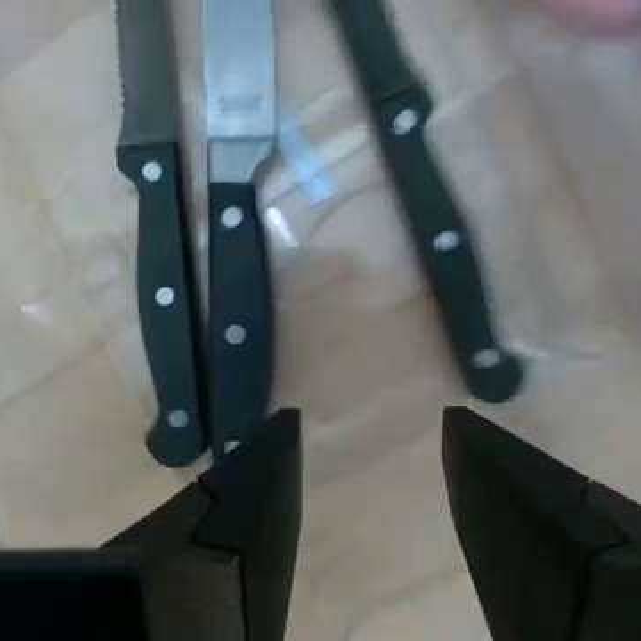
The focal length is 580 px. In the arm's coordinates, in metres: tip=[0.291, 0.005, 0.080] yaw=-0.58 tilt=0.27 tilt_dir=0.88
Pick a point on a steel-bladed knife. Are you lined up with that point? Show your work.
Steel-bladed knife: pixel (244, 401)
Where the gripper would land: (337, 362)
Gap right in the picture ≈ -0.029 m
Gap up in the picture ≈ -0.010 m
Picture right, in the arm's axes = (cos(yaw), sin(yaw)) = (cos(-0.58), sin(-0.58)) = (0.836, -0.548)
Picture up, in the arm's axes = (-sin(yaw), cos(yaw)) = (0.548, 0.836)
Move = gap right × picture right + gap up × picture up = -0.029 × (0.836, -0.548) + (-0.010) × (0.548, 0.836) = (-0.030, 0.008) m
New position = tip + move = (0.291, 0.005) + (-0.030, 0.008) = (0.261, 0.013) m
Length of the move = √((-0.030)² + 0.008²) = 0.031 m
Lined up (within 0.02 m)? 0.031 ≥ 0.02, so no
